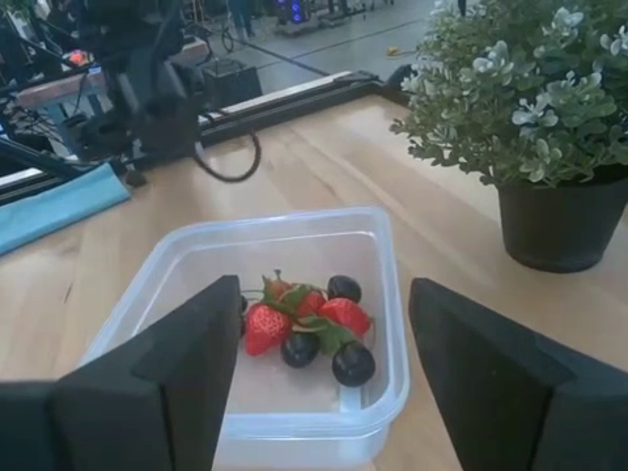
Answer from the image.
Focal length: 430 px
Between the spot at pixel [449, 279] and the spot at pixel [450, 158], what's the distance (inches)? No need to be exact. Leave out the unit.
4

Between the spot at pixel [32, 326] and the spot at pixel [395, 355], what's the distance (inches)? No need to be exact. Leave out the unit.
13

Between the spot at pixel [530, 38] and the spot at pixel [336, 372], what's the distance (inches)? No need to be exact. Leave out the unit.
8

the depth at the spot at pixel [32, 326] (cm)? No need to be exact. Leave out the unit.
36

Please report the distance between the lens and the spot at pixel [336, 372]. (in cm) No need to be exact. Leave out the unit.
25

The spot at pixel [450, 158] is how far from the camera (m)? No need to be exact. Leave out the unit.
0.26

